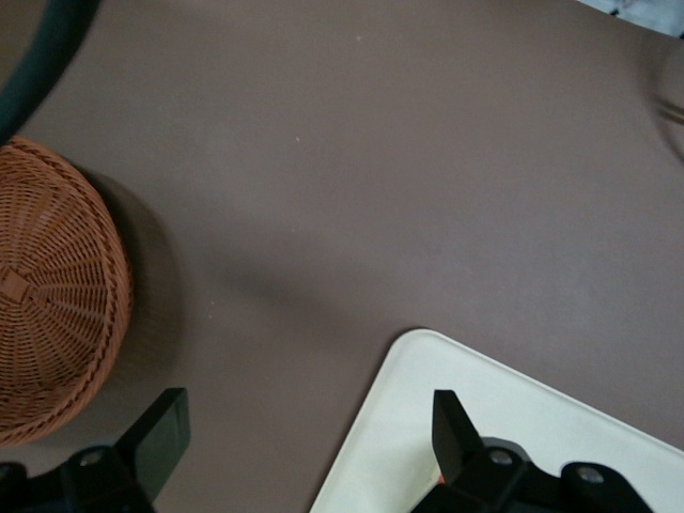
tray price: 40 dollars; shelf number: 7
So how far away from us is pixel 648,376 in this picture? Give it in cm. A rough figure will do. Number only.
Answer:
37
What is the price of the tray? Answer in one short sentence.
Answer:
The tray costs 40 dollars.
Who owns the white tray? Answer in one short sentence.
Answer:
I can't tell from the photo who owns the white tray.
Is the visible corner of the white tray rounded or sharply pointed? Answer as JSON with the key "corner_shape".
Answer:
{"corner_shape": "rounded"}
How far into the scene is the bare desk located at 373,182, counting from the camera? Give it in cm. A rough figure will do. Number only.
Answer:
40
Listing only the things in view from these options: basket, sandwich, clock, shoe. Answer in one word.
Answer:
Basket
